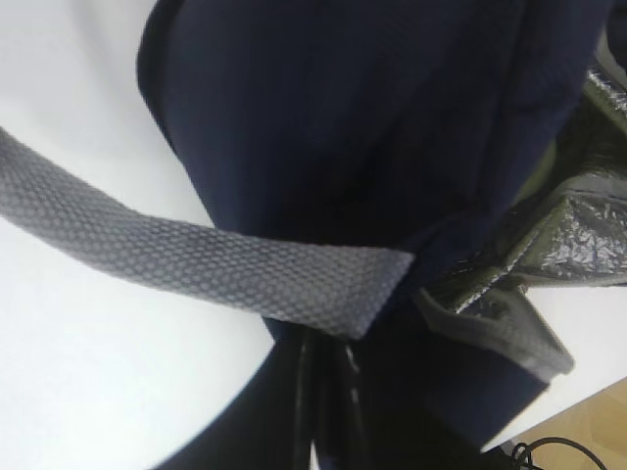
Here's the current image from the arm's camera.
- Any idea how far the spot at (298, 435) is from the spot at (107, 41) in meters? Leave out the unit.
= 0.199
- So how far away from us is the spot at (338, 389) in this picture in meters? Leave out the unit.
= 0.084
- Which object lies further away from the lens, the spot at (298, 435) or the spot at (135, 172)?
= spot at (135, 172)
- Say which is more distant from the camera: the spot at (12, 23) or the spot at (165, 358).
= spot at (165, 358)
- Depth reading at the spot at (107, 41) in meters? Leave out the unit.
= 0.211
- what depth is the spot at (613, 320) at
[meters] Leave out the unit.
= 0.322
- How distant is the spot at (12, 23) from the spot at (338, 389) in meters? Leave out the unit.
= 0.204
